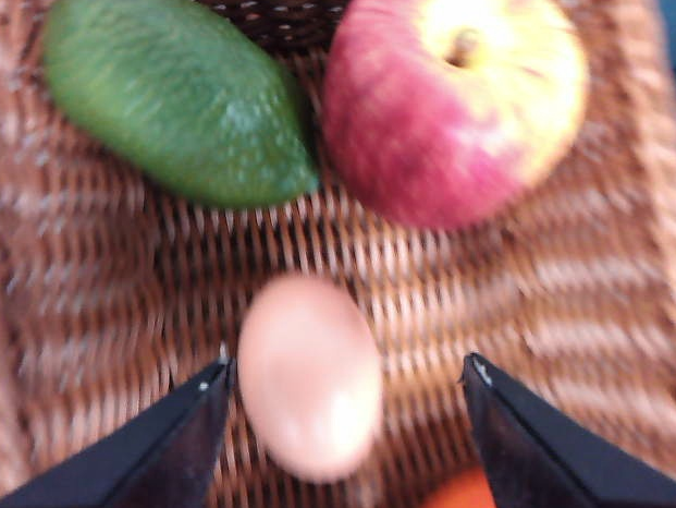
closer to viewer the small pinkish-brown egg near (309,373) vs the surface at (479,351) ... small pinkish-brown egg near (309,373)
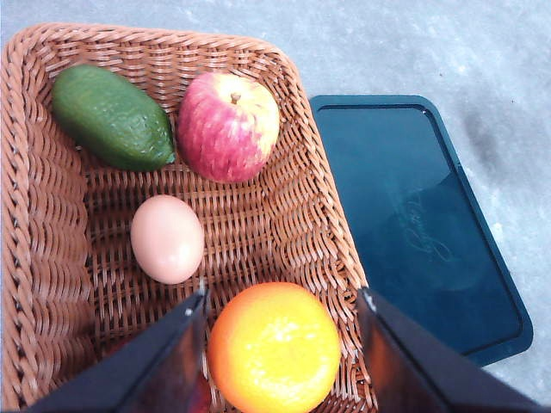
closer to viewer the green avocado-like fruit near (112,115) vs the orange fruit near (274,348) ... orange fruit
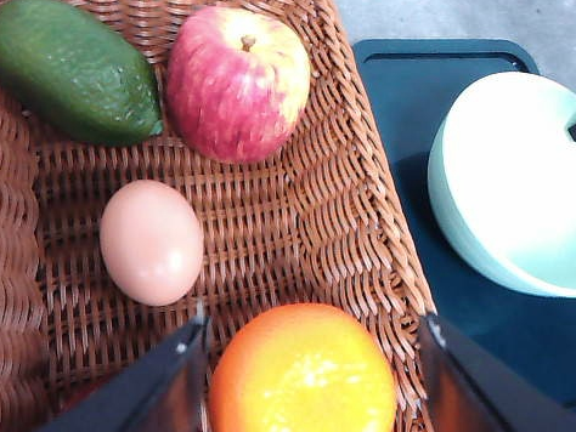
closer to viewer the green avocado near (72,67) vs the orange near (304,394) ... orange
